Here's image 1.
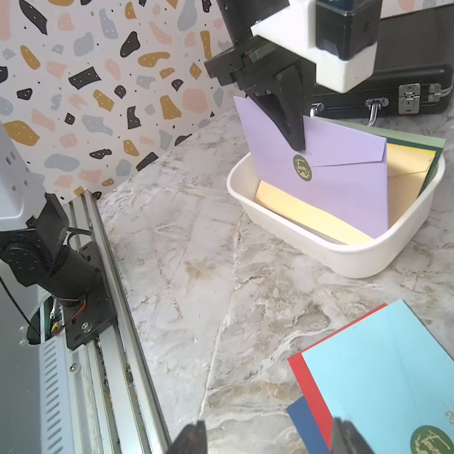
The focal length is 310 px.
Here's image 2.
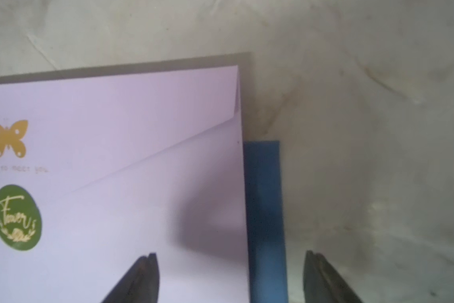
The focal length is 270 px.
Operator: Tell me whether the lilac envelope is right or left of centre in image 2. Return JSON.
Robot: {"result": "left"}
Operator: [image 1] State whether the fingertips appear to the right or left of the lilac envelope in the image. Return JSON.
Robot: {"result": "left"}
